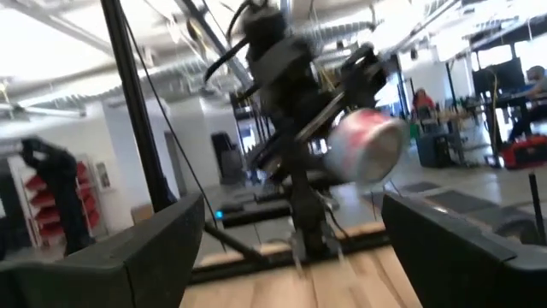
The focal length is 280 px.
**Question:** What's the straight-line gap from fingertip to the silvery-ended can at pixel 367,141 (meters)?
**Answer:** Around 0.143 meters

